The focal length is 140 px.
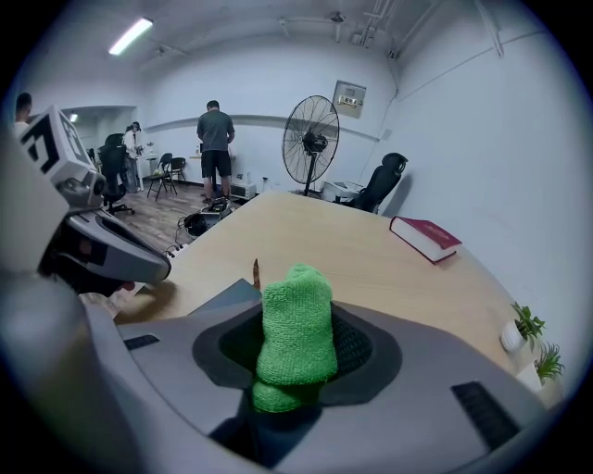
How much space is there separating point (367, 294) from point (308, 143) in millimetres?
1265

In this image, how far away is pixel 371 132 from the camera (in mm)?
1707

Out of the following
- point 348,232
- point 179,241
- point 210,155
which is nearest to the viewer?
point 348,232

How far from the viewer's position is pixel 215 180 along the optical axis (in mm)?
2351

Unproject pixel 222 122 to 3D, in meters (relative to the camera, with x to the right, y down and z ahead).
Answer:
(-1.050, -1.517, 1.539)

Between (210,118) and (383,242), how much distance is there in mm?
2394

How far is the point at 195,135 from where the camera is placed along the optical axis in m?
2.135

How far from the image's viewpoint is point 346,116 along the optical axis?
167.4cm

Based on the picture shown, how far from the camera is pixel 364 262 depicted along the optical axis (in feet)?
0.753

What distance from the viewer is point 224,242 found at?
0.208 meters

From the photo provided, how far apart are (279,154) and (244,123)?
0.848 m

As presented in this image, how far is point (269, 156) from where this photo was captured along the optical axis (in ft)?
7.346

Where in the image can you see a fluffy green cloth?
(296, 323)

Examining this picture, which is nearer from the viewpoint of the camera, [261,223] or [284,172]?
[261,223]

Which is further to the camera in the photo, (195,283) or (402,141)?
(402,141)

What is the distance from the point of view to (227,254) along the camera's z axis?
0.612ft

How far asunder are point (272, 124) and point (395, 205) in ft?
7.125

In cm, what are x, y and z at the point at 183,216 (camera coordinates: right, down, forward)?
(-155.6, -19.9, 160.7)
